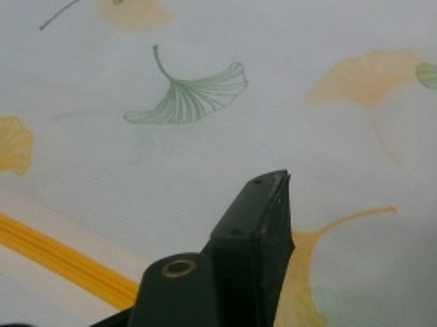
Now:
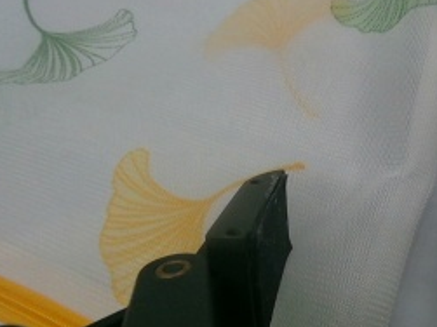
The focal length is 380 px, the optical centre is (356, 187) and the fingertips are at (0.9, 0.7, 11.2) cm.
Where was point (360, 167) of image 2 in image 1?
out of view
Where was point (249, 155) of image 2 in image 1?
[348, 196]
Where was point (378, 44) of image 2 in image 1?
out of view
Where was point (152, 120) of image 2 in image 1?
[264, 161]
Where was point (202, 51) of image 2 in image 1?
[305, 103]
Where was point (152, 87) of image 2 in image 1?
[263, 132]
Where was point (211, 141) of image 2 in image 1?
[315, 182]
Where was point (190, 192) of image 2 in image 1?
[299, 224]
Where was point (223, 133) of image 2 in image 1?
[325, 175]
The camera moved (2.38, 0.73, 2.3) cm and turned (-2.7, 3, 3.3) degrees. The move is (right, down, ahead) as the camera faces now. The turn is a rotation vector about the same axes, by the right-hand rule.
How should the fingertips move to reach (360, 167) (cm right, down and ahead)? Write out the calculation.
Same point in image 1: out of view, so can't triangulate
Depth by eye: about 11.6 cm
Right of the camera = (x - centre x) * depth / focal length = (360 - 356) * 11.6 / 380 = 0.1 cm
Down from the camera = (y - centre y) * depth / focal length = (167 - 187) * 11.6 / 380 = -0.6 cm
Offset = (right, down, depth) - fingertips = (0.1, -0.6, 11.6) - (0.9, 0.7, 11.2) = (-0.8, -1.3, 0.4) cm
If I closed now, would that point be between the fingertips? maybe
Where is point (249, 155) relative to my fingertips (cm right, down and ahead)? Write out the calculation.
Same point in image 1: (348, 196)
Lens distortion: small
Without the rotation = (348, 196) rotated by (2.7, -3, -3.3) degrees = (328, 179)
Disparity in x = 328 - 249 = 79 px
Pixels from centre = 328 - 356 = -28 px
Depth = (focal length * move right - pixels from centre * move ahead) / disparity = (380 * 2.38 - (-28) * 2.3) / 79 = (904.4 - (-64.4)) / 79 = 968.8 / 79 = 12.3 cm
Right of the camera = (x - centre x) * depth / focal length = (249 - 356) * 12.3 / 380 = -3.5 cm
Down from the camera = (y - centre y) * depth / focal length = (155 - 187) * 12.3 / 380 = -1.0 cm
Offset = (right, down, depth) - fingertips = (-3.5, -1.0, 12.3) - (0.9, 0.7, 11.2) = (-4.4, -1.7, 1.1) cm
If I closed now, would that point be between the fingertips? no
